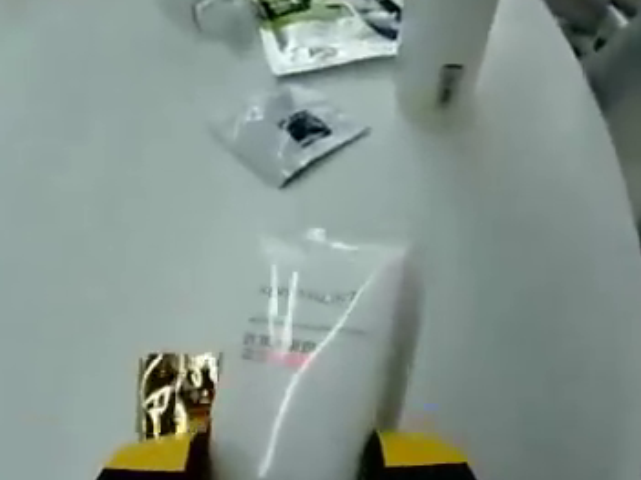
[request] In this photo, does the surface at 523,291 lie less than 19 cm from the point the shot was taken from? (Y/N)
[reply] Y.
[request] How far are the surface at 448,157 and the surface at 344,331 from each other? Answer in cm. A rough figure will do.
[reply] 12
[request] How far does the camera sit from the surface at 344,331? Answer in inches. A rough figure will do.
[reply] 4
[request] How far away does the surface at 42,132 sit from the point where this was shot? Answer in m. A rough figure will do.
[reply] 0.21
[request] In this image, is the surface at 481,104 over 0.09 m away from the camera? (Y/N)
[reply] Y.
